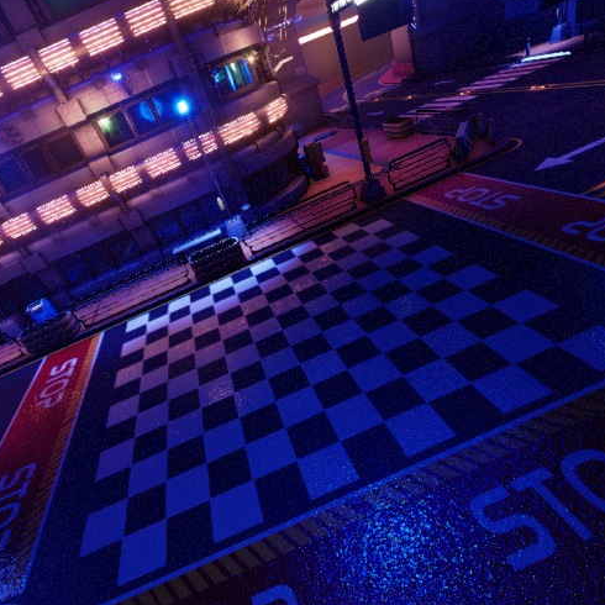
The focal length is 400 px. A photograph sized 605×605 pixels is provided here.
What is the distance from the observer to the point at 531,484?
19.4ft

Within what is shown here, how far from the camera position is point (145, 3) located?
15.5m

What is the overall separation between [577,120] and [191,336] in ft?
59.6

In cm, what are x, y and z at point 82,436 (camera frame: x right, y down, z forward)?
(-603, 366, 1005)

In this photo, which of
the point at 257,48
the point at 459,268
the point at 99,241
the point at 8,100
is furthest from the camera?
the point at 257,48

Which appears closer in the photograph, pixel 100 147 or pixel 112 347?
pixel 112 347

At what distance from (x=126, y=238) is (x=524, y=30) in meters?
38.6

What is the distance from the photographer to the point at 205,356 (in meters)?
11.6

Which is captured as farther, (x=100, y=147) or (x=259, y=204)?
(x=259, y=204)

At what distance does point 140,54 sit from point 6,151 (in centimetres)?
677

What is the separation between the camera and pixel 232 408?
30.3 ft

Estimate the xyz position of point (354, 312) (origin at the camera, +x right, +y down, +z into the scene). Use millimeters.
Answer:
(1396, 324, 11085)

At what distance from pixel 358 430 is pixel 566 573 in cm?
355

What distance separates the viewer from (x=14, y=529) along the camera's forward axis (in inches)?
312

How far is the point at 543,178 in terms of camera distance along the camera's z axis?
1448 centimetres

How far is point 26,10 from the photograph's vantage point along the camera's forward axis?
580 inches

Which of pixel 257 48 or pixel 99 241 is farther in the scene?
pixel 257 48

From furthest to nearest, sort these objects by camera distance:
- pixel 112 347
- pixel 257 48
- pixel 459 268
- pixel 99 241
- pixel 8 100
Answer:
pixel 257 48 → pixel 99 241 → pixel 8 100 → pixel 112 347 → pixel 459 268

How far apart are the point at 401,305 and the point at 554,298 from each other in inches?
129

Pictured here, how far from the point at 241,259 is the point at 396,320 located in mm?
8212

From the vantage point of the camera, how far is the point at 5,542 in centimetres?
767

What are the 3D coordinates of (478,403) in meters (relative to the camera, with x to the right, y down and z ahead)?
(3.16, 1.85, 7.39)

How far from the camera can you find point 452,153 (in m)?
18.4
